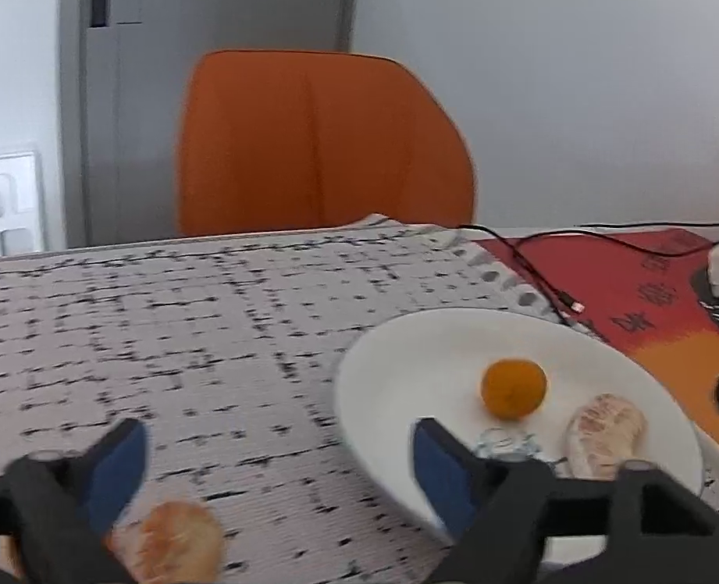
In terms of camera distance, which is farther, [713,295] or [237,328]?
[713,295]

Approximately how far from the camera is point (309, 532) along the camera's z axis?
24.2 centimetres

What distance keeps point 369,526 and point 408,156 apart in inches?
27.40

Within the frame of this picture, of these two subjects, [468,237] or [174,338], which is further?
[468,237]

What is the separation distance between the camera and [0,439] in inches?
9.73

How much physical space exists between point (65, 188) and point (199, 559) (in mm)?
1548

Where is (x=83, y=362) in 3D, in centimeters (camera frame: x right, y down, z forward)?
(-16.4, 4.3, 31.8)

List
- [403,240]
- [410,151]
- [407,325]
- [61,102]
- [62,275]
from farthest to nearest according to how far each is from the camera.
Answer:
[61,102]
[410,151]
[403,240]
[62,275]
[407,325]

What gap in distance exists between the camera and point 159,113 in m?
1.536

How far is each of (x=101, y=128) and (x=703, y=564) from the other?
1680 mm

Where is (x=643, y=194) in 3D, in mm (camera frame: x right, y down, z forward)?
(493, -164, 905)

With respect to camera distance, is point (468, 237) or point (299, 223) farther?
point (299, 223)

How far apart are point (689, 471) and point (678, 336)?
10.30 inches

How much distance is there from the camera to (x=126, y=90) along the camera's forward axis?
1.460 meters

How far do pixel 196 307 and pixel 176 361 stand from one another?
0.067 metres

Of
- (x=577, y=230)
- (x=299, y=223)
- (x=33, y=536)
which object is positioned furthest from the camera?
(x=299, y=223)

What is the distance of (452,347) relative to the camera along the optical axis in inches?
13.92

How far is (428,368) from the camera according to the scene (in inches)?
13.41

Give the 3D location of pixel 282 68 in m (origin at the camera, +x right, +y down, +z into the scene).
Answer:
(-0.104, -0.319, 0.779)

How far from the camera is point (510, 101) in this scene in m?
1.167

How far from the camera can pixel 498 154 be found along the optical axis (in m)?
1.224

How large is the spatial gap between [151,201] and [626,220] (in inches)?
51.31

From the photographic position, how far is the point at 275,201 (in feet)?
2.496
